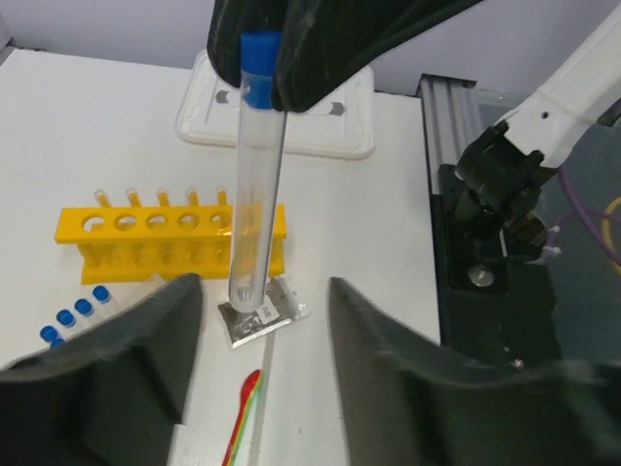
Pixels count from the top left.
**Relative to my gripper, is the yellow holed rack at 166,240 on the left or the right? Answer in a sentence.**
Horizontally, the yellow holed rack at 166,240 is offset from the gripper to the left.

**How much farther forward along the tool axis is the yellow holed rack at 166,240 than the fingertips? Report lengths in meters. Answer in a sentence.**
The along-axis distance from the fingertips to the yellow holed rack at 166,240 works out to 0.180m.

